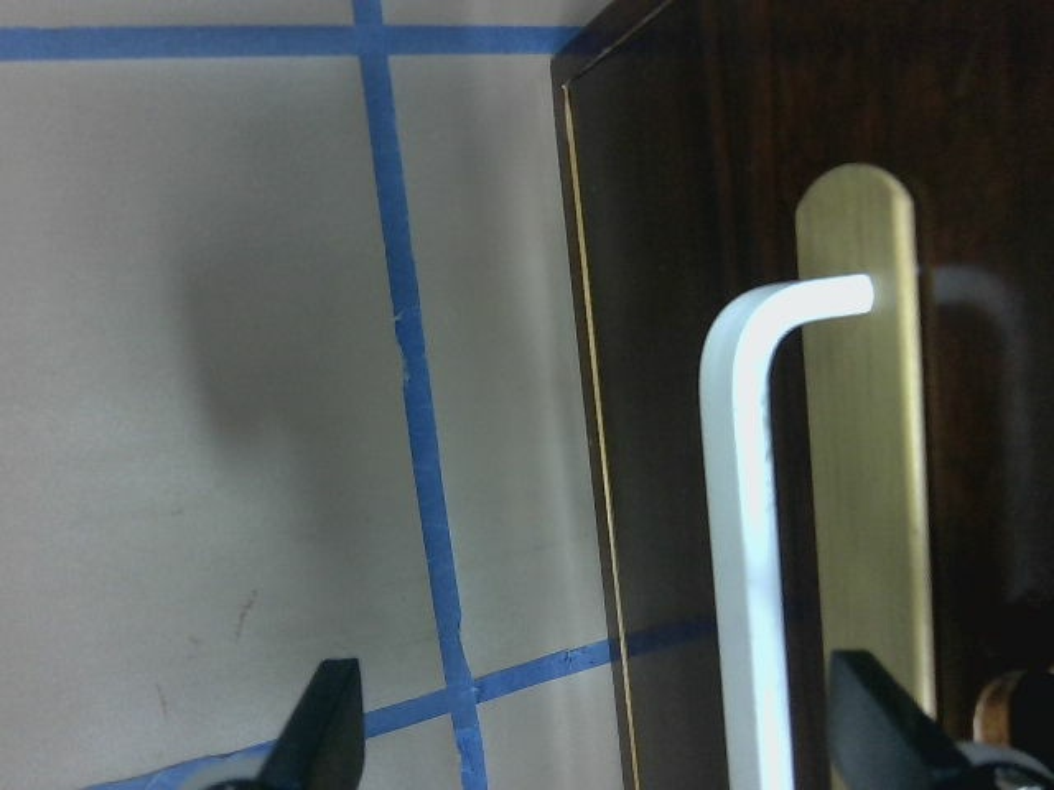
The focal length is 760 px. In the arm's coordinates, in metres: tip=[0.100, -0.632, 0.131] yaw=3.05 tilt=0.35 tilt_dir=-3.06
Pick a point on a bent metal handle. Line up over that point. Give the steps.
Bent metal handle: at (743, 576)
Where the gripper would land: (448, 536)
Gap right in the picture ≈ 0.022 m
Gap up in the picture ≈ 0.024 m (measured parallel to the ground, though from here the point appears below the landing spot)
Picture right, in the arm's axes = (cos(yaw), sin(yaw)) = (cos(3.05), sin(3.05)) = (-0.996, 0.091)
Picture up, in the arm's axes = (-sin(yaw), cos(yaw)) = (-0.091, -0.996)
Move = gap right × picture right + gap up × picture up = 0.022 × (-0.996, 0.091) + 0.024 × (-0.091, -0.996) = (-0.024, -0.022) m
Target = tip + move = (0.100, -0.632) + (-0.024, -0.022) = (0.076, -0.654) m
Length of the move = √((-0.024)² + (-0.022)²) = 0.033 m
Lined up before the move (within 0.02 m)? 0.033 ≥ 0.02, so no
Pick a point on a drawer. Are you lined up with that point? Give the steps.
Drawer: at (676, 247)
Where the gripper would land: (448, 536)
Gap right in the picture ≈ 0.049 m
Gap up in the picture ≈ 0.097 m
Picture right, in the arm's axes = (cos(yaw), sin(yaw)) = (cos(3.05), sin(3.05)) = (-0.996, 0.091)
Picture up, in the arm's axes = (-sin(yaw), cos(yaw)) = (-0.091, -0.996)
Move = gap right × picture right + gap up × picture up = 0.049 × (-0.996, 0.091) + 0.097 × (-0.091, -0.996) = (-0.058, -0.092) m
Target = tip + move = (0.100, -0.632) + (-0.058, -0.092) = (0.042, -0.724) m
Length of the move = √((-0.058)² + (-0.092)²) = 0.109 m
Lined up (within 0.02 m)? 0.109 ≥ 0.02, so no
